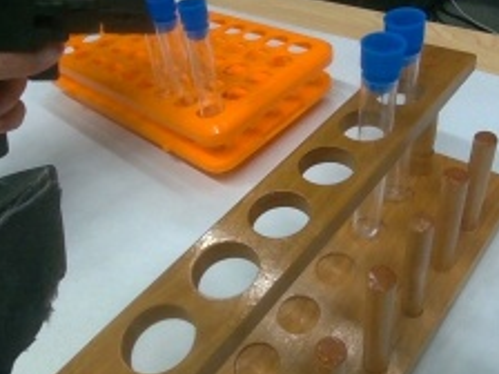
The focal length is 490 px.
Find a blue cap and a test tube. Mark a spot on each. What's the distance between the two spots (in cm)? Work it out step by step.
Blue cap: pixel (382, 43), depth ≈ 18.3 cm
Test tube: pixel (192, 7), depth ≈ 25.3 cm
Gap in the image plane ≈ 8.7 cm
Depth gap = 25.3 − 18.3 = 7.0 cm
Straight-line distance = √(gap in the image plane² + depth gap²) = √(8.7² + 7.0²) = 11.2 cm
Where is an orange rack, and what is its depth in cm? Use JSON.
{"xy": [275, 81], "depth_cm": 31.6}
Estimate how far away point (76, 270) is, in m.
0.283
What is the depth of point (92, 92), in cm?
39.6
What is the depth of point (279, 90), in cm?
31.5
